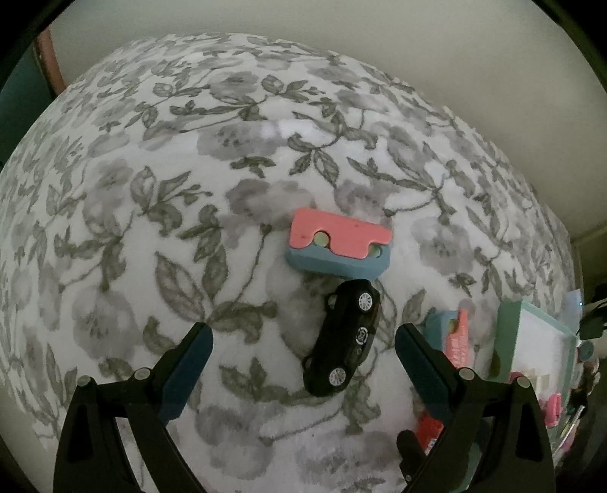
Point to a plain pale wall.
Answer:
(417, 45)

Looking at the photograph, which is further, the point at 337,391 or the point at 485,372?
the point at 485,372

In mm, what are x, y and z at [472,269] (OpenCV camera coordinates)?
(162, 8, 180)

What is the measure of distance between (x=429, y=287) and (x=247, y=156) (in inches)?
7.19

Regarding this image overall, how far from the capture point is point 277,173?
6.90 inches

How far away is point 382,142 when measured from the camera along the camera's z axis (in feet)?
0.665

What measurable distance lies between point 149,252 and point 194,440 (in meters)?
0.135

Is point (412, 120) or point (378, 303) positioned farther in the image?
point (412, 120)

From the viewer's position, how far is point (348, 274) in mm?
148

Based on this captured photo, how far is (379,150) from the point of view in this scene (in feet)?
0.651

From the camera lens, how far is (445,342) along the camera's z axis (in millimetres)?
136

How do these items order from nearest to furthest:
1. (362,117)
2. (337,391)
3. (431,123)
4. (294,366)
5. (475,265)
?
(337,391) < (294,366) < (475,265) < (362,117) < (431,123)

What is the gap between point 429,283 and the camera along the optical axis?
0.168 m

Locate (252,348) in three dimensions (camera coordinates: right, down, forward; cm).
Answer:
(-3.1, 5.5, 13.6)

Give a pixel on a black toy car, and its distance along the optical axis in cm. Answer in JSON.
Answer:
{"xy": [343, 337], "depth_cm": 12.1}

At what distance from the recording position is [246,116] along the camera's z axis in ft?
0.626

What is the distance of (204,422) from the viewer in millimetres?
115

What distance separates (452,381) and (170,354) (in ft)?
0.349

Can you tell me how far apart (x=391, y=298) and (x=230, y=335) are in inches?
4.48
